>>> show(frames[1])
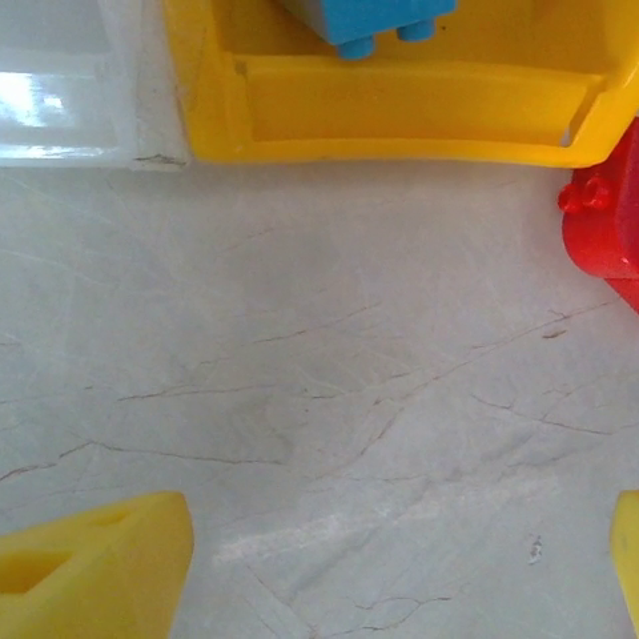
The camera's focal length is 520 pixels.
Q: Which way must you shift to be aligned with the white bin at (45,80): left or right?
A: left
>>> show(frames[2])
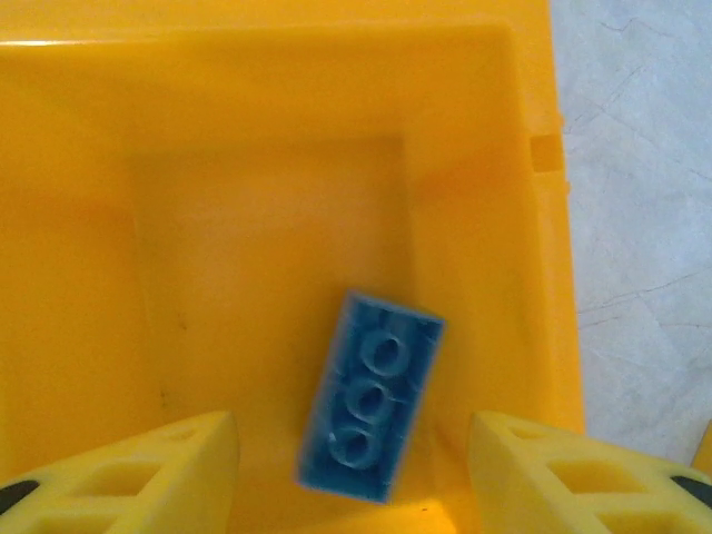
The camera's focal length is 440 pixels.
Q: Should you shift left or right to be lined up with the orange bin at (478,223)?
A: right
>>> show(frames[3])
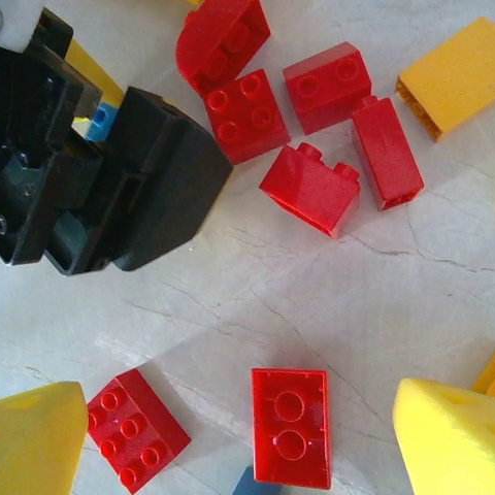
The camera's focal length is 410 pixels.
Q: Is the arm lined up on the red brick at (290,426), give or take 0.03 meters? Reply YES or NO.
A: NO
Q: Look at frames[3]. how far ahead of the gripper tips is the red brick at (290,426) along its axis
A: 0.052 meters
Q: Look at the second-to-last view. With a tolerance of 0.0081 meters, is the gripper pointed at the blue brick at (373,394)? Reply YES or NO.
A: NO
